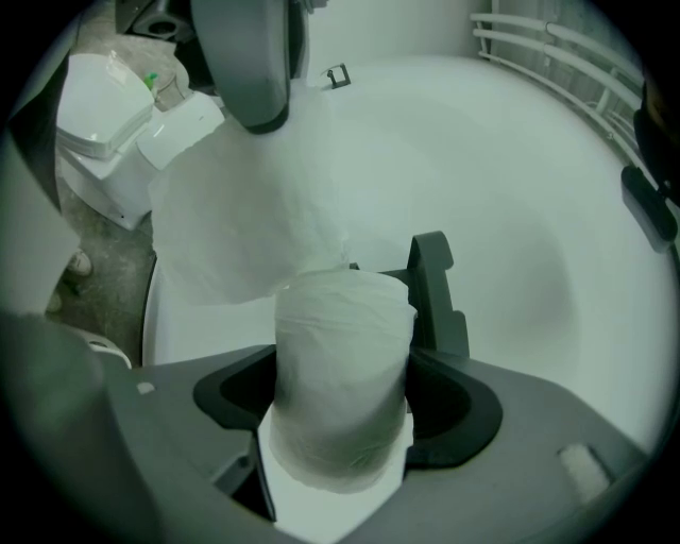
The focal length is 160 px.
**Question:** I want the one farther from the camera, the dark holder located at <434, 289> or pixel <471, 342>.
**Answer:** pixel <471, 342>

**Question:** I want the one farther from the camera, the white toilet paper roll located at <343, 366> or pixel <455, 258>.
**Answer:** pixel <455, 258>

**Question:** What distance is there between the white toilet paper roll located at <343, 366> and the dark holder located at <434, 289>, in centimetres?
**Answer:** about 7.1 cm

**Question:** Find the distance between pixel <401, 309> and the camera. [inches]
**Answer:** about 2.9 in

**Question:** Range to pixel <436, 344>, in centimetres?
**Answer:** about 8.2 cm

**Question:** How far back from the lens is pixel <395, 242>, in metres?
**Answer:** about 0.205 m

